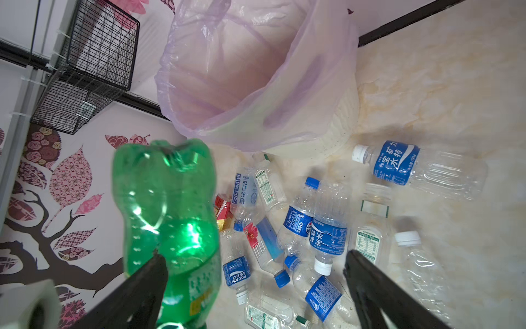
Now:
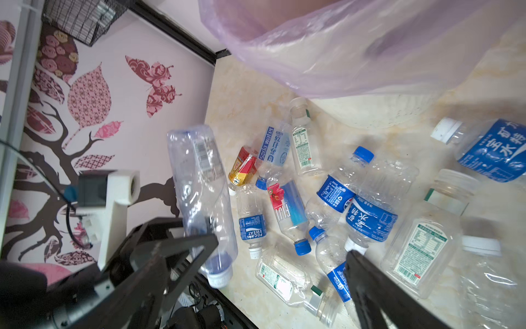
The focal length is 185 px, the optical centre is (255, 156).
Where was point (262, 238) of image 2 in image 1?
[247, 280]
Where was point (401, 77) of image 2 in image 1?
[289, 136]
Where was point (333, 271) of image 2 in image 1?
[308, 294]
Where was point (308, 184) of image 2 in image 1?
[279, 217]
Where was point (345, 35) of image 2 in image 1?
[241, 123]
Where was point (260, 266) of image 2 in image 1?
[247, 310]
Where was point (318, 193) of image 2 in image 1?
[284, 224]
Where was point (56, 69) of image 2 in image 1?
[40, 159]
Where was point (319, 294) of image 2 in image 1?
[303, 322]
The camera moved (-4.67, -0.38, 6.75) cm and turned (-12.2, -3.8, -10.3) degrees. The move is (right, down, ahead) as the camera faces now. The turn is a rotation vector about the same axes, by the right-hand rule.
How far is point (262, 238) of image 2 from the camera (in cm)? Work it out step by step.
Match in image 1: (247, 280)
Lens distortion: small, but non-square pixels can throw off triangulation
Depth by eye ≈ 43.6 cm
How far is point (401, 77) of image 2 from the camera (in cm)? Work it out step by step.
Match in image 1: (289, 136)
Lens distortion: small, but non-square pixels can throw off triangulation
Depth by eye ≈ 13.5 cm
